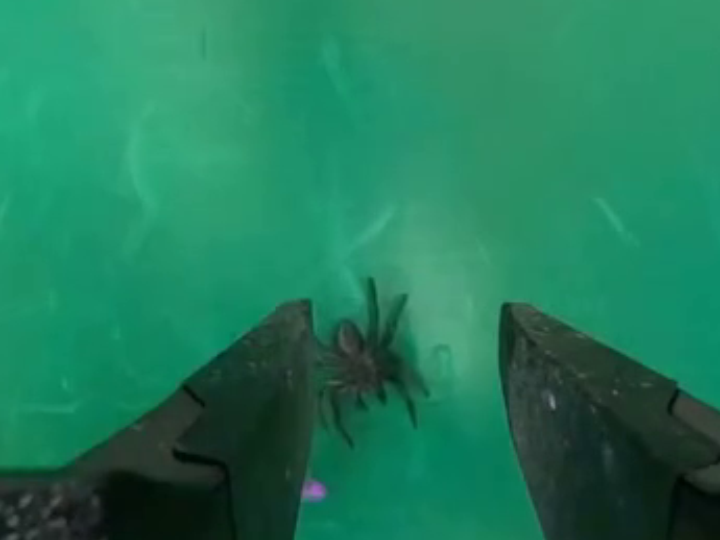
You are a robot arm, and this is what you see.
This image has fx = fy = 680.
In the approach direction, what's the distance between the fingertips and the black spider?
That'd be 32 millimeters.
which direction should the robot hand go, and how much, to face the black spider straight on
7 millimeters left and 27 millimeters down in the gripper's own frame.
